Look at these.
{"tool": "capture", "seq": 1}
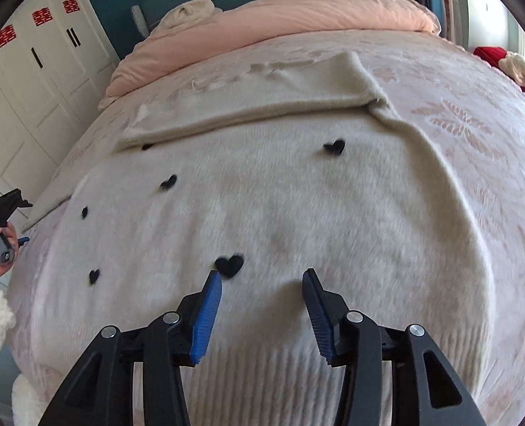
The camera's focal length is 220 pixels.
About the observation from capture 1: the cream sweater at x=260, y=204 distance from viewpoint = 157 mm
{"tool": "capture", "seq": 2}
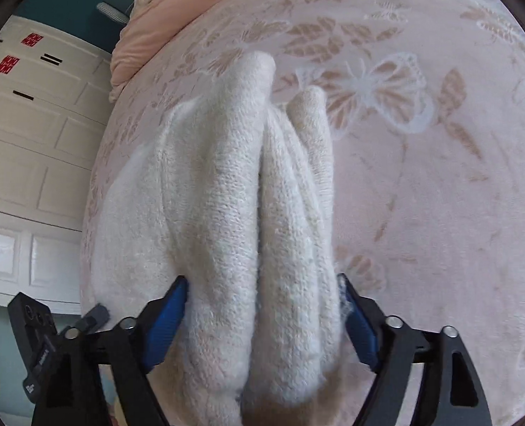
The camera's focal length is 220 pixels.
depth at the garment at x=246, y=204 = 96 mm
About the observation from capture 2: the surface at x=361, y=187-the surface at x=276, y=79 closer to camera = The surface at x=361, y=187
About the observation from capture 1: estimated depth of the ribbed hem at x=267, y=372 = 90 mm
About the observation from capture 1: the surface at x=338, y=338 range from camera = 66 mm
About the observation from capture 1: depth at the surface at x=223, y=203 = 163 mm
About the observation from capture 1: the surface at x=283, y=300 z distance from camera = 113 mm
